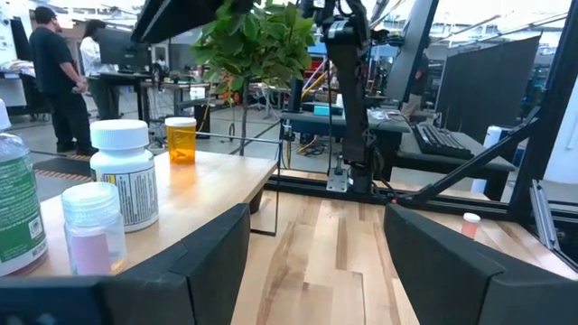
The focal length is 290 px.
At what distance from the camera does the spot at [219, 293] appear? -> Roughly 7.5 cm.
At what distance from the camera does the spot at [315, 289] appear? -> Roughly 41.7 cm.
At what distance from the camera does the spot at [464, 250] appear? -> Roughly 6.9 cm.
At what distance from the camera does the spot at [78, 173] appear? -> Roughly 291.3 cm.
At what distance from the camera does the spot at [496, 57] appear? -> Roughly 354.5 cm.
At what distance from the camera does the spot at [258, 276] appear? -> Roughly 43.4 cm.
